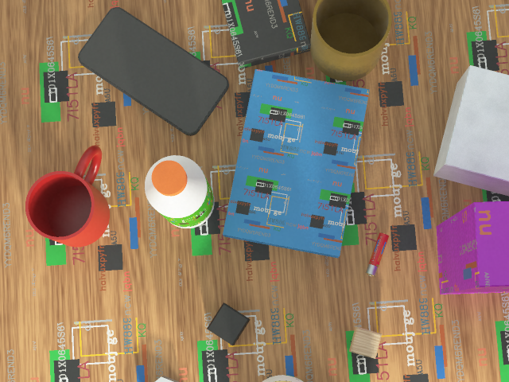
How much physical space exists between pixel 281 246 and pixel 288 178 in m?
0.071

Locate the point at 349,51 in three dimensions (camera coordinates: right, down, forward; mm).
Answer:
(100, -147, 1016)

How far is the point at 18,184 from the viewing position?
3.315ft

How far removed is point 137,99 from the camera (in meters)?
1.011

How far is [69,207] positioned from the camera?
3.286ft

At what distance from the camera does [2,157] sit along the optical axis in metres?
1.015

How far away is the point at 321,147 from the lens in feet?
3.225

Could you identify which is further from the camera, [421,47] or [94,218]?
[421,47]

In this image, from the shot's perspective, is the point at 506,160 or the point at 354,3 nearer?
the point at 506,160

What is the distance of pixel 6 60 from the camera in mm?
1029

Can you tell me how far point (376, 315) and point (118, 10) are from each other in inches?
16.43

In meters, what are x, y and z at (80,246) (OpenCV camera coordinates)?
(-0.179, 0.057, 0.994)

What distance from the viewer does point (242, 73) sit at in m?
1.020

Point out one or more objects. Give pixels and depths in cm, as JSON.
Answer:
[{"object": "cube", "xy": [228, 324], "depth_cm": 95.4}, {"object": "bottle", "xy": [180, 191], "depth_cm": 84.3}]

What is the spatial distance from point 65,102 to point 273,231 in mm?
262

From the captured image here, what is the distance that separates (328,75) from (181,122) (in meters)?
0.161

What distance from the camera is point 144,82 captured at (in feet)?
3.324
